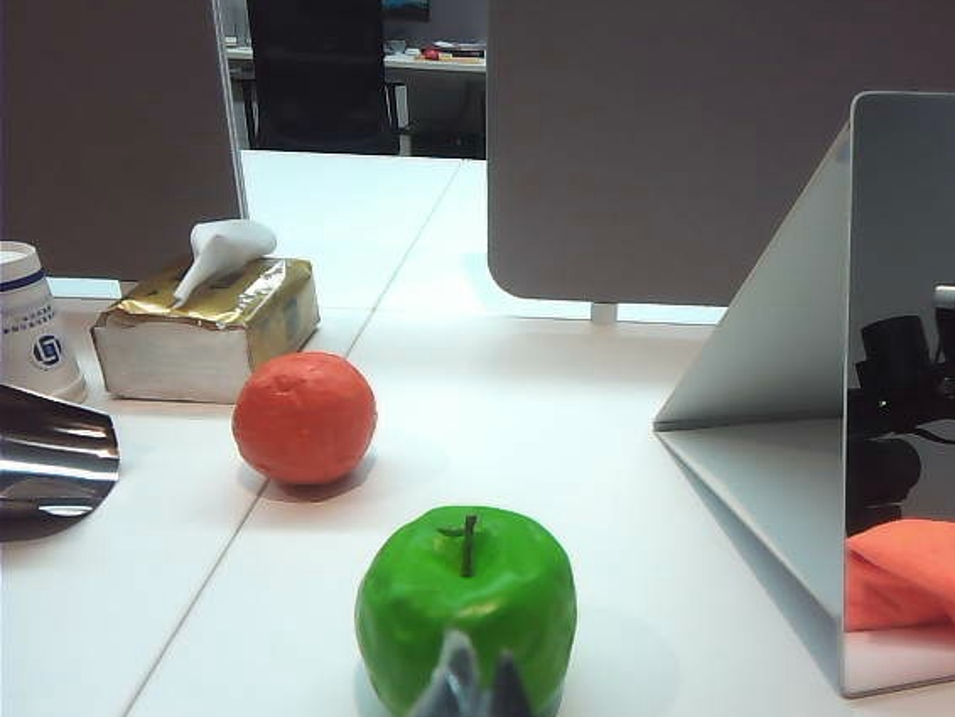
Input: Does a rightward nudge carry the orange fruit at pixel (306,415) away from the centre or toward the centre of the image?
Output: Toward the centre
Input: After rotating this photo by 180 degrees, is the green apple at pixel (481,572) to the right or left of the orange fruit at pixel (306,415)?
Output: Left
Input: Cropping slivers off the image's upper edge, which object is lost sooner, the green apple at pixel (481,572) or the orange fruit at pixel (306,415)?
Output: The orange fruit
